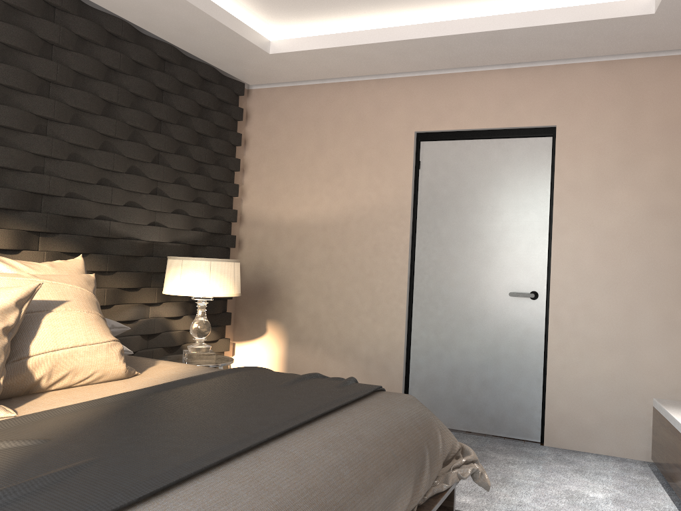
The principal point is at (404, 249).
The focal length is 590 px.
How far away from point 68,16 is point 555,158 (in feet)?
9.74

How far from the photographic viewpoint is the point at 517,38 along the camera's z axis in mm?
3490

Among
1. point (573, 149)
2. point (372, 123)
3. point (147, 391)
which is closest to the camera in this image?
point (147, 391)

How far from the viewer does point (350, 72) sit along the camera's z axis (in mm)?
4233

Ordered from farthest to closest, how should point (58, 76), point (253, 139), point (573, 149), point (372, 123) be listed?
point (253, 139) → point (372, 123) → point (573, 149) → point (58, 76)

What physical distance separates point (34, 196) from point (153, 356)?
127 cm

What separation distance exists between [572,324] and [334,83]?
2496mm

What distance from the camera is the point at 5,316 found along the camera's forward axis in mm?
1802

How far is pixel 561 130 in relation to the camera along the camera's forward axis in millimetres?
3847

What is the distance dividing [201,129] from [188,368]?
217 centimetres

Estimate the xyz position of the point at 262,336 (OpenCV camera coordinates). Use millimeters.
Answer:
(-1123, 682, 4609)

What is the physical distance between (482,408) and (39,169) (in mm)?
3016

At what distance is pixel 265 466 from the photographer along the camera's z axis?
4.85 feet

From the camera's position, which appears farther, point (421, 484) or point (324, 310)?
point (324, 310)

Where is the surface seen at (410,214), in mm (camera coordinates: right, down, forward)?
(42, -252, 4203)

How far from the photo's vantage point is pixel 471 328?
4.05 m

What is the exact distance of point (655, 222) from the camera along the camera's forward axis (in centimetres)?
361

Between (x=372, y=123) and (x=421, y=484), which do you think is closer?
(x=421, y=484)

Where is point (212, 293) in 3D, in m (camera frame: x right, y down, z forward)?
(-1.14, 0.26, 3.46)

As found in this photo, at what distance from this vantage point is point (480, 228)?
4.07 m

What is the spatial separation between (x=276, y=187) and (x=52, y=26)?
1899 mm

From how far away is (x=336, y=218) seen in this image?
14.5 feet

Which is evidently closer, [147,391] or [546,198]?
[147,391]
